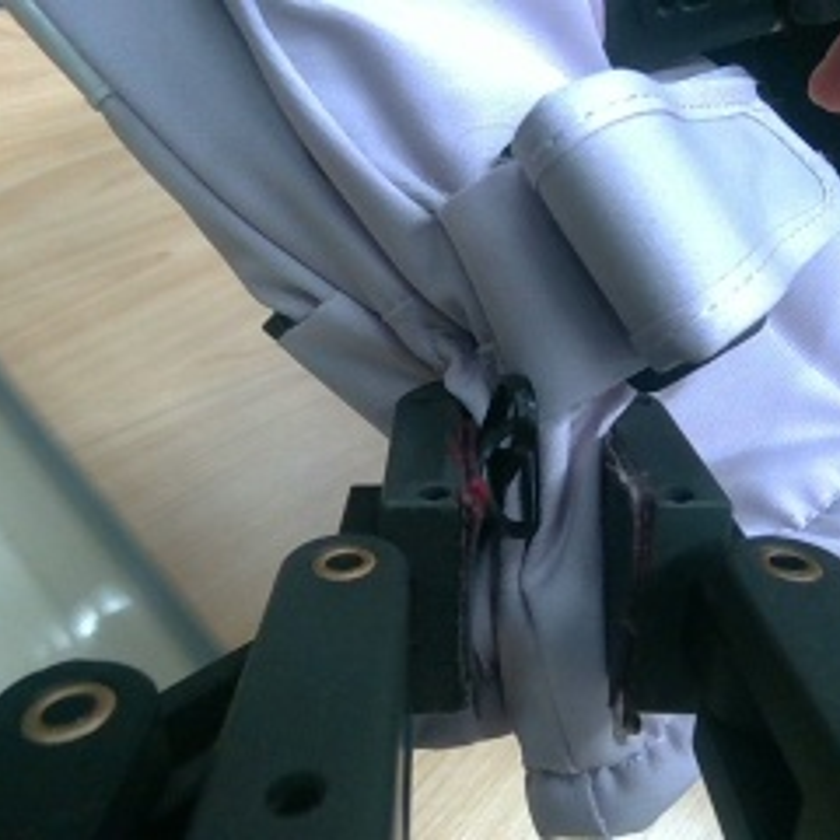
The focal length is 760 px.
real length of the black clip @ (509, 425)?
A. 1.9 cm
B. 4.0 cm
A.
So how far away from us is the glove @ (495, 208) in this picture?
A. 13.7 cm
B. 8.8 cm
B.
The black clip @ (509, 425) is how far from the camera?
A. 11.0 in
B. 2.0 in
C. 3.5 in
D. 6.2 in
C.
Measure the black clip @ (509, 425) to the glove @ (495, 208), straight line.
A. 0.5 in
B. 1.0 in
B.
